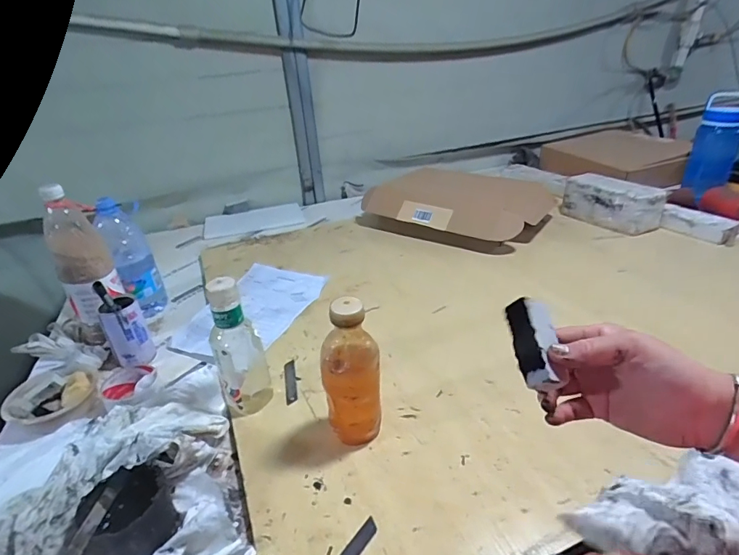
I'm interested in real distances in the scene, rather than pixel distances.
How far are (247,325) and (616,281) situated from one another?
0.74 metres

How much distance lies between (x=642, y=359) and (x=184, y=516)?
0.51 meters

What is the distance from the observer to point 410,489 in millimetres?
529

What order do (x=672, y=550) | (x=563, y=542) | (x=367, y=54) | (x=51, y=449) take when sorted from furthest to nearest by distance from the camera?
(x=367, y=54)
(x=51, y=449)
(x=563, y=542)
(x=672, y=550)

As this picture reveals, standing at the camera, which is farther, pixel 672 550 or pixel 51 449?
pixel 51 449

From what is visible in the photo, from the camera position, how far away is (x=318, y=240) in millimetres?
1141

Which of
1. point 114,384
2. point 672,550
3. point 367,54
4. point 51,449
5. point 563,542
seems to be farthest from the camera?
point 367,54

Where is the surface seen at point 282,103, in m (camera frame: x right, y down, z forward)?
(-0.242, -0.485, 1.245)

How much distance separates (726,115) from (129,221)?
1377 millimetres

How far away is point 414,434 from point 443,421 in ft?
0.16

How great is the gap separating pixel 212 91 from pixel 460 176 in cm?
71.8

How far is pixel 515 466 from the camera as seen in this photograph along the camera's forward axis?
0.55 meters

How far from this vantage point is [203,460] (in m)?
0.57

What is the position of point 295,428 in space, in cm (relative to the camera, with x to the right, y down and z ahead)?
(-10.5, 21.2, 62.6)

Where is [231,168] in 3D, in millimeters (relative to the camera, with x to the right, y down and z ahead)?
(-421, -332, 1356)

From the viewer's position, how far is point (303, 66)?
1.23 meters

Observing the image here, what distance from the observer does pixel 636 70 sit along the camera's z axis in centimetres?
133.4

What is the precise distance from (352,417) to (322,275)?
48.5cm

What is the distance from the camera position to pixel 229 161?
4.421 ft

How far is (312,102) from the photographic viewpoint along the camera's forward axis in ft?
4.23

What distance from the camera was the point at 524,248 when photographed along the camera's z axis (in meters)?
1.03

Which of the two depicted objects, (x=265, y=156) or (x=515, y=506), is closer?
(x=515, y=506)

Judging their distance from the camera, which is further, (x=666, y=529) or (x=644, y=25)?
(x=644, y=25)
